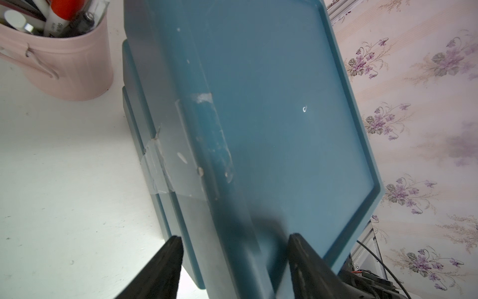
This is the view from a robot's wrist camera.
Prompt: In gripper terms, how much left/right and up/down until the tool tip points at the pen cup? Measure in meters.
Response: left by 0.170m, up by 0.080m

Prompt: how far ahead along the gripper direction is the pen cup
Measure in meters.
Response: approximately 0.122m

